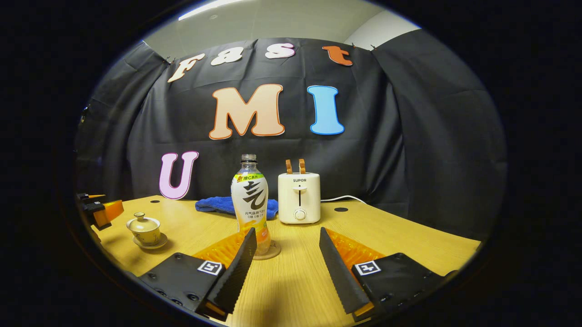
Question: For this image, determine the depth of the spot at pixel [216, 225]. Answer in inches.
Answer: 15.6 inches

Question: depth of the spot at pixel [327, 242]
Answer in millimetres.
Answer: 112 millimetres

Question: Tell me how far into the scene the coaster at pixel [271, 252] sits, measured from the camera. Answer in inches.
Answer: 10.2 inches

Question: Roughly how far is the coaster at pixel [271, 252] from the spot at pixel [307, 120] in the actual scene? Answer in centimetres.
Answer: 65.0 centimetres

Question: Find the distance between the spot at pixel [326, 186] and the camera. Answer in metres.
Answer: 0.704 metres

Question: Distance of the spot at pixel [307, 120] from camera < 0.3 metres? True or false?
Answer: false

